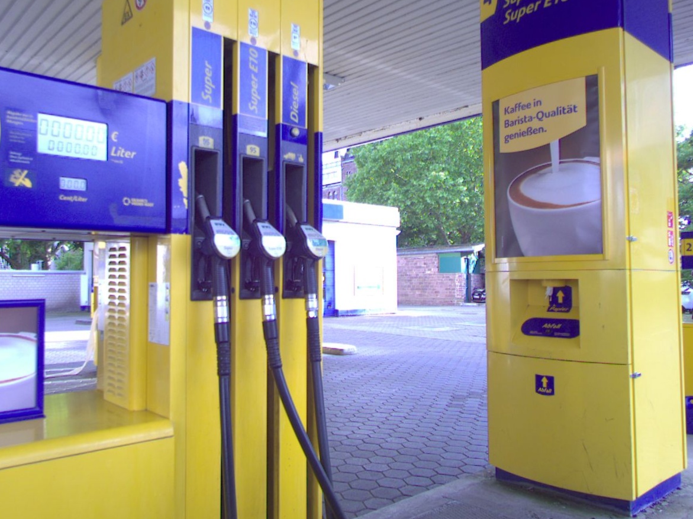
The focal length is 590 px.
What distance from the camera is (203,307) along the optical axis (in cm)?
2042

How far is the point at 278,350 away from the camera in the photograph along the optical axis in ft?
34.6

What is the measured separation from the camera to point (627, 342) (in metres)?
15.7

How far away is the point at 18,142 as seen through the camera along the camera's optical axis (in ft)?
4.24

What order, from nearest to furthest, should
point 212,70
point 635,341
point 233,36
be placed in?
point 233,36 → point 212,70 → point 635,341

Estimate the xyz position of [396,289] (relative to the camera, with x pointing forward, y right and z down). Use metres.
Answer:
(26.06, 2.11, 1.27)

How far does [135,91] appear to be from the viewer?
51.8 inches

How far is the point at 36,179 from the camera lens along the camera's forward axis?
46.0 inches

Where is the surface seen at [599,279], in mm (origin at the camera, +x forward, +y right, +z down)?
(3453, 1392, 106)

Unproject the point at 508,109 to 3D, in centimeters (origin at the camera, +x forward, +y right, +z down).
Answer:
(383, 101, -91)

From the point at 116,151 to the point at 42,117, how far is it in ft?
0.57

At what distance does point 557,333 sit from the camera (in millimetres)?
17967

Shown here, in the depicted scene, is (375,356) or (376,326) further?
(376,326)

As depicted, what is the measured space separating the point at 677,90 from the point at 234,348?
9488 mm

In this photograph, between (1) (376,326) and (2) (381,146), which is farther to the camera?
(2) (381,146)

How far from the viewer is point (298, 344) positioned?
35.5 feet

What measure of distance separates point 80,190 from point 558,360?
11316mm

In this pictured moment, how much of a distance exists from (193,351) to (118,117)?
33.5 feet

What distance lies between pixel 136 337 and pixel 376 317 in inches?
603

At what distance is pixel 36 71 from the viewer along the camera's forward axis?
1168 millimetres

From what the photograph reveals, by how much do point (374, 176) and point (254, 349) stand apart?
102ft

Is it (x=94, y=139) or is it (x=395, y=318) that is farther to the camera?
(x=395, y=318)

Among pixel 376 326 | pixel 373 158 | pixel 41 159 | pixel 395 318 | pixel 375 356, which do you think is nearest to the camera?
pixel 41 159
